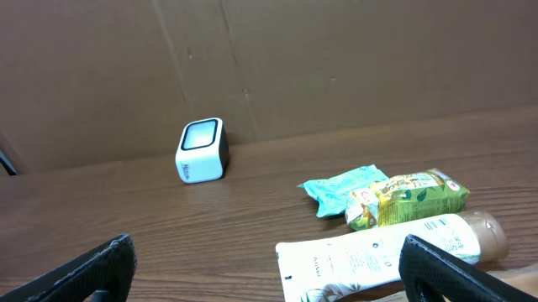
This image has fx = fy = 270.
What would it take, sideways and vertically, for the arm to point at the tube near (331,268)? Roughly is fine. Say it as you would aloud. right: six centimetres and down: fourteen centimetres
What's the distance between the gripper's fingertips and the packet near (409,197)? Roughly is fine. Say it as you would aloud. twenty-six centimetres
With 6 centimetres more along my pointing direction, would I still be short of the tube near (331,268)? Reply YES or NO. YES
